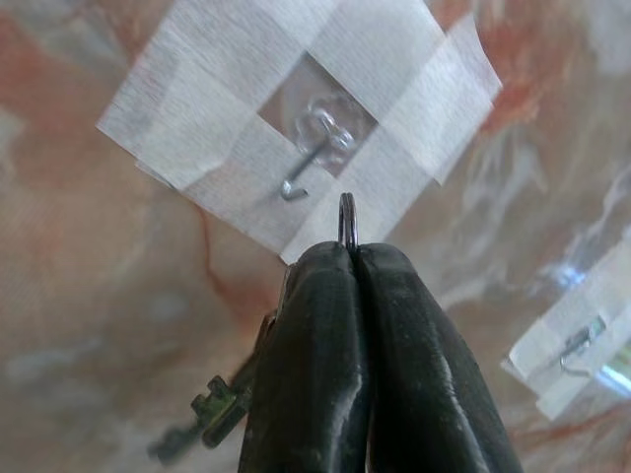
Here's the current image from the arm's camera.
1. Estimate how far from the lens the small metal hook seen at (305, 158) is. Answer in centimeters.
Looks like 12.8 centimeters.
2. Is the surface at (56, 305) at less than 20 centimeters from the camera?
Yes
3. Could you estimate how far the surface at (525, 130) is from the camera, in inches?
Roughly 6.0 inches from the viewpoint.
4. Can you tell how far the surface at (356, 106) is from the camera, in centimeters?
It's about 12.6 centimeters away.
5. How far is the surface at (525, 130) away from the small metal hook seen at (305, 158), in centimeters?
Approximately 8.9 centimeters.
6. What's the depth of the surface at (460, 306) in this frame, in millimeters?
190 millimeters, roughly.
